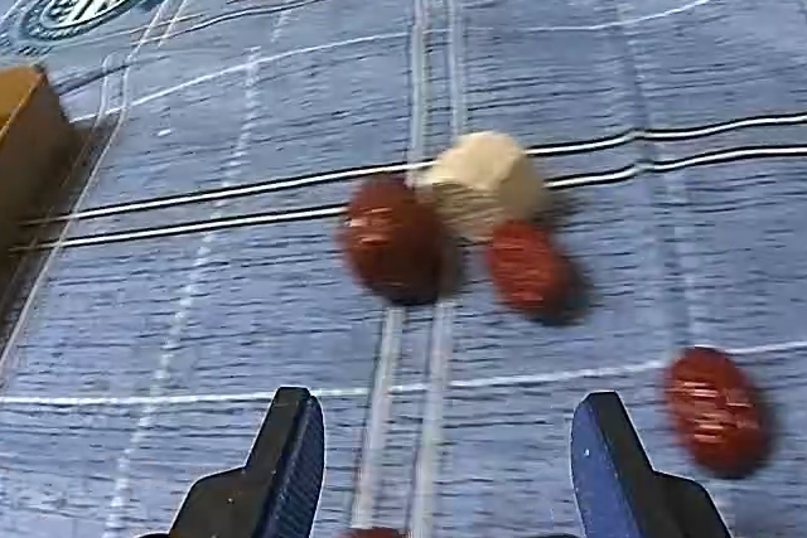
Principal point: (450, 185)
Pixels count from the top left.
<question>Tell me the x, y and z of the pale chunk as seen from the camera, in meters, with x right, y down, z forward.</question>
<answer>0.011, -0.008, 0.217</answer>
